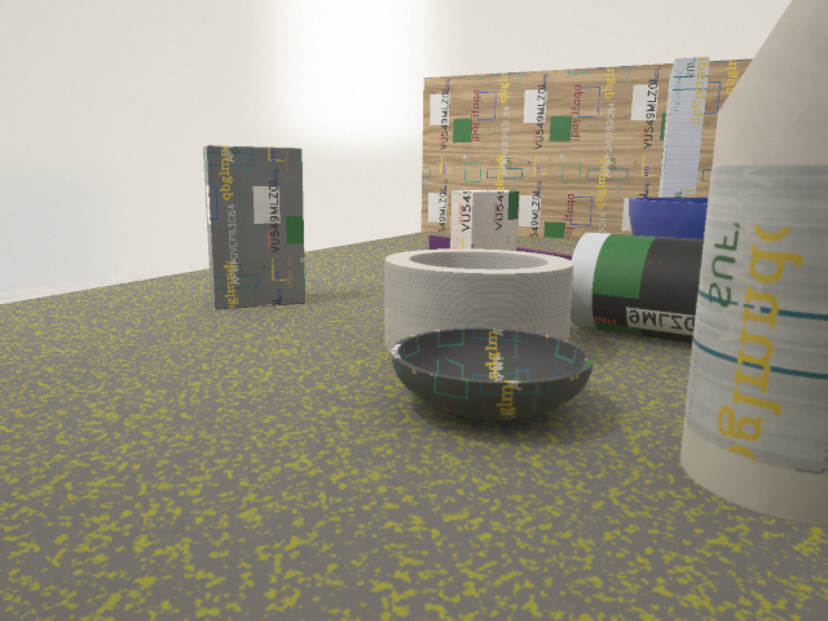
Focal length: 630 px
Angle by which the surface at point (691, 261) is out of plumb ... 41 degrees
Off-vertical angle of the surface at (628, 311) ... 22 degrees
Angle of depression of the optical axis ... 12 degrees
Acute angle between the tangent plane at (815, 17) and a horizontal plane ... 62 degrees
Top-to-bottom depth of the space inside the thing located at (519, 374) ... 2.0 centimeters
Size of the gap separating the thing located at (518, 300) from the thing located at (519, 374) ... 0.5 centimeters
